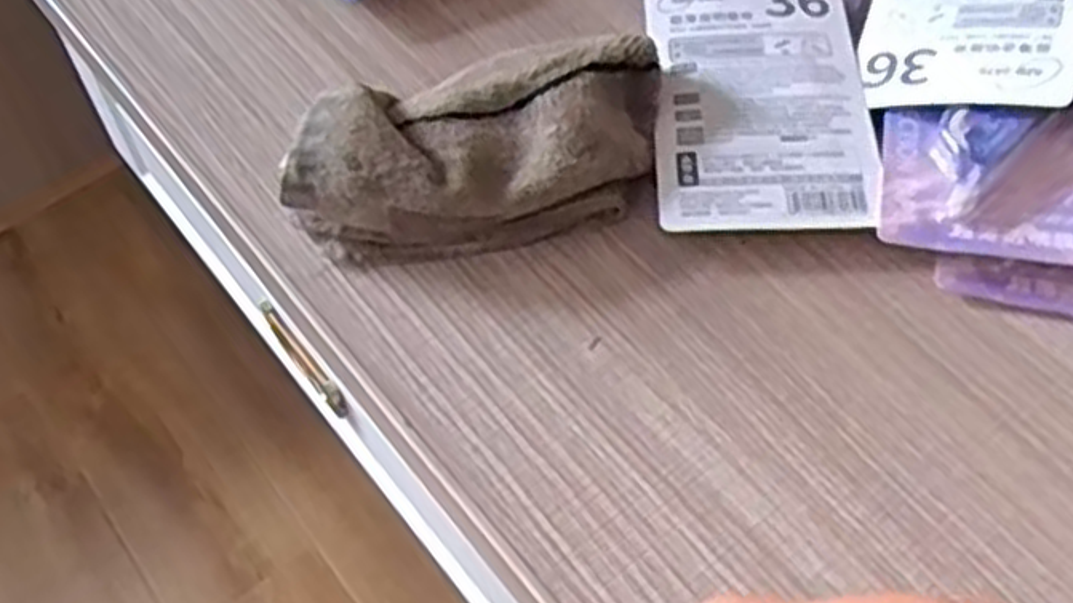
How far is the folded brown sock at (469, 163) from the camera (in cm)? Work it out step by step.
Edges: (280, 198), (654, 119)
True size ≈ 16.6 cm
Size in the image = √((654 - 280)² + (198 - 119)²) = 382 px
Focal length ≈ 1110 px
Distance from the camera = focal length × true size / size in the image = 1110 × 16.6 / 382 = 48.2 cm
